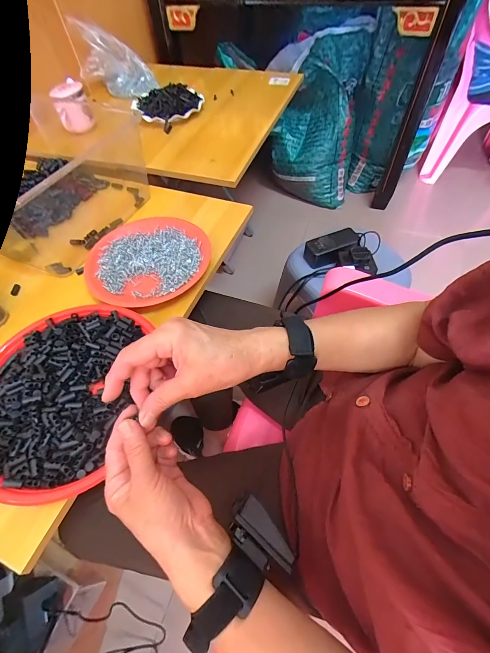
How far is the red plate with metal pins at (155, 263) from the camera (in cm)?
48.2
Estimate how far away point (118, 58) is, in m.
0.793
